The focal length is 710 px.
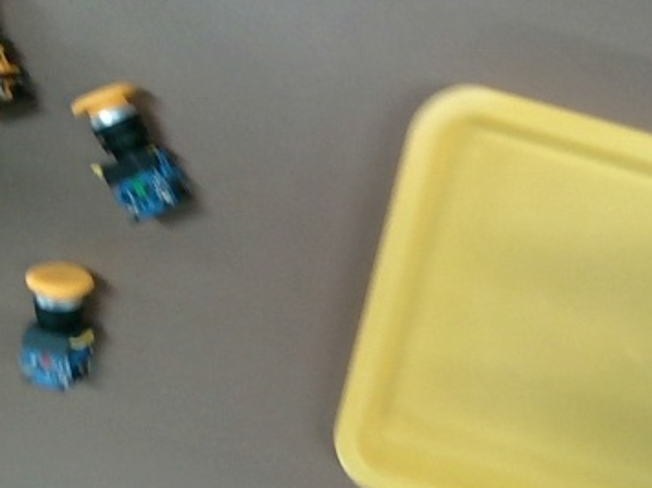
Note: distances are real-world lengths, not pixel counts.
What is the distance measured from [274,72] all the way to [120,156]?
10.5 cm

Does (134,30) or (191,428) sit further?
(191,428)

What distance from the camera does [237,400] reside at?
0.502 meters

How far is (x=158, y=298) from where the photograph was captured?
0.498m

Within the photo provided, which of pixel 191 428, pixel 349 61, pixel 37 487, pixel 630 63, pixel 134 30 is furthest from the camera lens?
pixel 37 487

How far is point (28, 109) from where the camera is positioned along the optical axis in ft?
1.602

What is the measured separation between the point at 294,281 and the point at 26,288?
0.192 metres

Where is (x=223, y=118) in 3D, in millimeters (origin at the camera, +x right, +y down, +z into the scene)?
(-62, -77, 457)

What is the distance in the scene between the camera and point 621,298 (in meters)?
0.416

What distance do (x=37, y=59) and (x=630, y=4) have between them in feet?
1.187

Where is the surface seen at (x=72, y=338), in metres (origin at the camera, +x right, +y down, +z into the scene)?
(-0.165, 0.063, 0.495)

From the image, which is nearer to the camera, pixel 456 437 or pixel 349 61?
pixel 349 61

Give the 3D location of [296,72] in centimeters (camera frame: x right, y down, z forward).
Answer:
(-1.6, -10.3, 43.8)

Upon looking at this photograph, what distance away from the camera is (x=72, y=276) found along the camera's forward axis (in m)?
0.492

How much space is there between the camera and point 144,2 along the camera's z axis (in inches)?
17.83

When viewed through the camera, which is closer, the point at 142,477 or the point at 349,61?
the point at 349,61

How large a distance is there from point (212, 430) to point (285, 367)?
0.248 ft

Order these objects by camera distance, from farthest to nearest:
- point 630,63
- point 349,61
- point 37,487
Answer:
point 37,487
point 349,61
point 630,63

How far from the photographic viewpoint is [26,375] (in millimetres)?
539

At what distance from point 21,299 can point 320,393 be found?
0.218 metres

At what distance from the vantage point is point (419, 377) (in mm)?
462

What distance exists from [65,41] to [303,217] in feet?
0.600

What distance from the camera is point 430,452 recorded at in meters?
0.472
